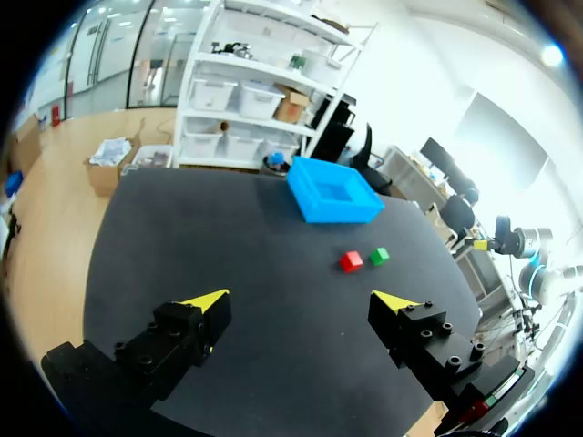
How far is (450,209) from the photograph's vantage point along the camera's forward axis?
5.105ft

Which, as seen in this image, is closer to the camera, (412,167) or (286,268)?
(286,268)

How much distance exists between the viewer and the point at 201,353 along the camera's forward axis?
2.46 inches

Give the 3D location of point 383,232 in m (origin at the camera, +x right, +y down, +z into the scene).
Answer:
(0.250, 0.029, 0.542)

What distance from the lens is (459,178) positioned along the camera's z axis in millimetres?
2094

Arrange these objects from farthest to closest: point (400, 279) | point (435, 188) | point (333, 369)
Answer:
point (435, 188) → point (400, 279) → point (333, 369)

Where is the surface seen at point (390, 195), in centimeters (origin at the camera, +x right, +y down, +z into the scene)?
(86.1, -26.4, 167.6)

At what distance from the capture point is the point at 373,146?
2483 mm

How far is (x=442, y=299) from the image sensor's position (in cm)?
44.6

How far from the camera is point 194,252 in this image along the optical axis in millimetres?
260

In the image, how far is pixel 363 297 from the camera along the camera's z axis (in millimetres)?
346

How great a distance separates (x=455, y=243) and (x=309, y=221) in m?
2.243

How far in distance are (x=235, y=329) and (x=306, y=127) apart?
157.7 centimetres

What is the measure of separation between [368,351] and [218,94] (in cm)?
143.3

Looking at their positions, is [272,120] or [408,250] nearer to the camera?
[408,250]

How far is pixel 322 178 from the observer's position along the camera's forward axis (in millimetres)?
553

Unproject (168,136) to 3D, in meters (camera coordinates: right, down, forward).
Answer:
(-1.407, -0.934, 1.559)

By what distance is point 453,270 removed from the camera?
23.80 inches

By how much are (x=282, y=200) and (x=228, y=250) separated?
0.195 m

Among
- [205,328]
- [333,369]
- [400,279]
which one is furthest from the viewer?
[400,279]

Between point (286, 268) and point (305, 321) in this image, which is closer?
point (305, 321)

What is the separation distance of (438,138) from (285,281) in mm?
3661

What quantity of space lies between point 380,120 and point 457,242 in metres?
1.860
